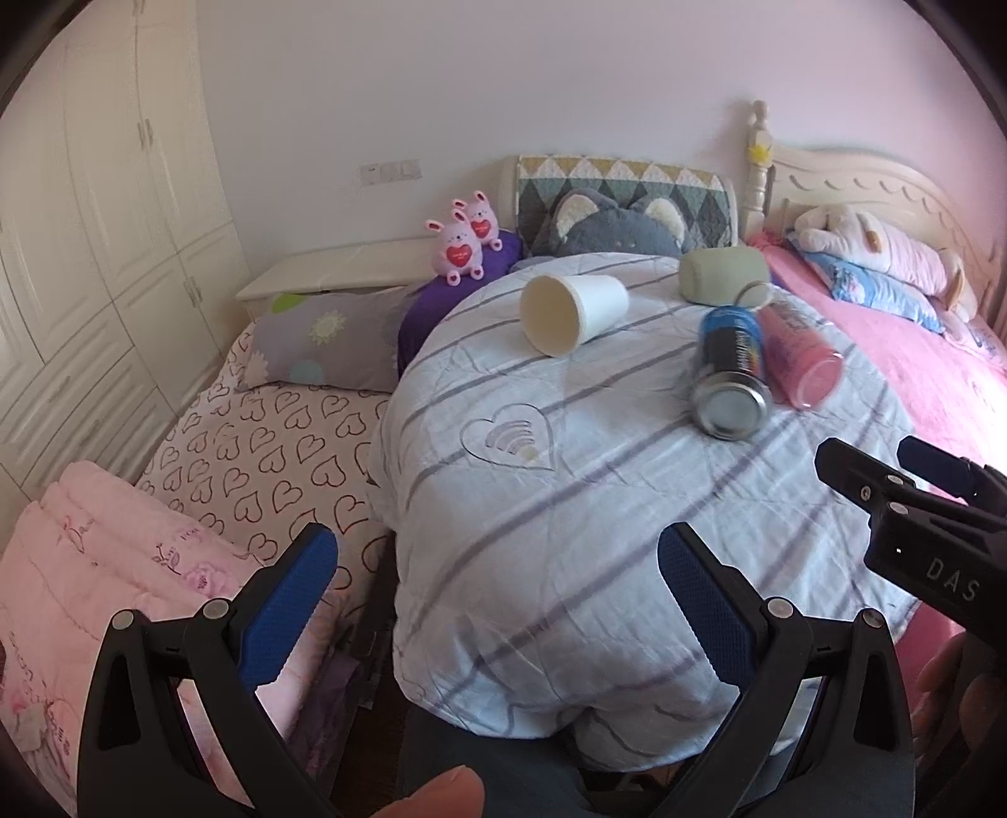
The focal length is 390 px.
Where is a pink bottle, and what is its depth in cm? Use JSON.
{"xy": [800, 362], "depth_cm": 24.9}
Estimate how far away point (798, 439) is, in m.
0.247
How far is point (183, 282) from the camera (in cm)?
125.8
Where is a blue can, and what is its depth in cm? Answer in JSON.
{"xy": [731, 378], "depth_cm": 22.9}
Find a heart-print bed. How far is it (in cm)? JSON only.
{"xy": [265, 441], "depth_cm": 91.6}
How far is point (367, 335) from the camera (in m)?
0.999
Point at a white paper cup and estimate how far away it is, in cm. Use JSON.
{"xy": [573, 313], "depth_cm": 30.7}
